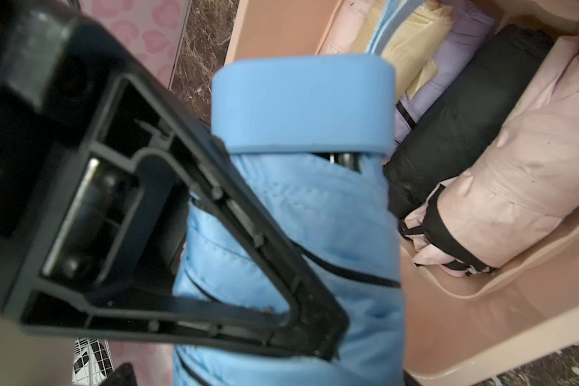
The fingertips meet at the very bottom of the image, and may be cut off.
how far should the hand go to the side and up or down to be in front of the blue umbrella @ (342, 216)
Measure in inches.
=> right 0.8 inches and up 2.3 inches
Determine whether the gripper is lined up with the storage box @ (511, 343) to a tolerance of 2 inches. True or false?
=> false
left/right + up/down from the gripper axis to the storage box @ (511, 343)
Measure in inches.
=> right 5.1 inches and down 1.1 inches
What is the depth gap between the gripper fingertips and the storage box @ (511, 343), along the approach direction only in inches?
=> 1.4 inches
